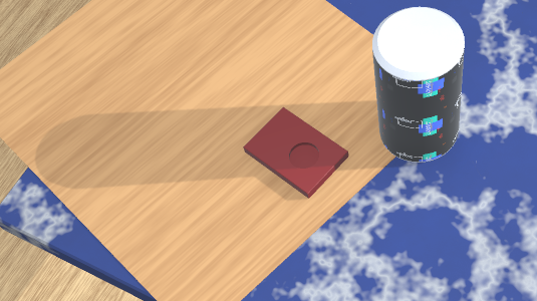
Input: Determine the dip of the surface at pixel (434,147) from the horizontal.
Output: 90°.
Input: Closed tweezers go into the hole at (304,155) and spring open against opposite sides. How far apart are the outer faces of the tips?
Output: 2.5 cm.
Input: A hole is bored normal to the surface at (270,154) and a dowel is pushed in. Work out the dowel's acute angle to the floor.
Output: 90°.
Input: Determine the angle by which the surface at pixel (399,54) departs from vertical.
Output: 90°.
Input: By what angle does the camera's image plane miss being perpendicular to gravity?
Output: 33°.
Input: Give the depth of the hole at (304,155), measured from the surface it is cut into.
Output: 0.4 cm.
